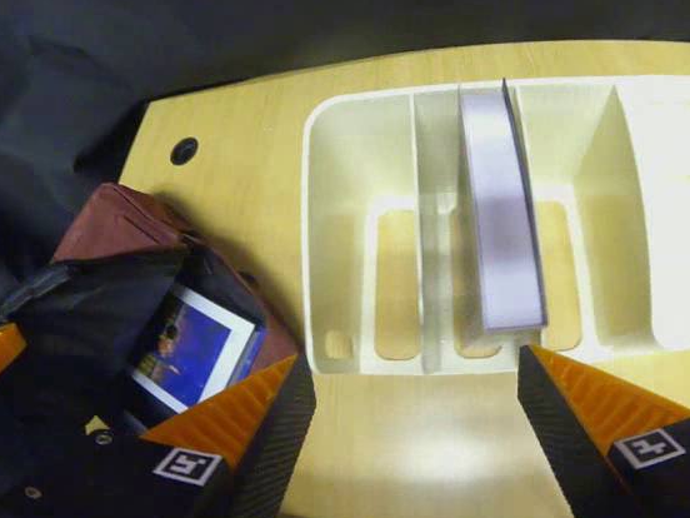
1. Please report the distance between the lens and point (480, 144).
19.2 cm.
2. Please report the distance between the lens and point (519, 323).
15.6 cm.
3. Please report the distance between the lens and point (635, 26).
33.9 cm.
4. Please report the distance between the lens and point (620, 81).
21.7 cm.
5. Please report the distance between the lens and point (433, 443).
35.2 cm.
6. Please report the distance between the lens and point (598, 328).
32.5 cm.
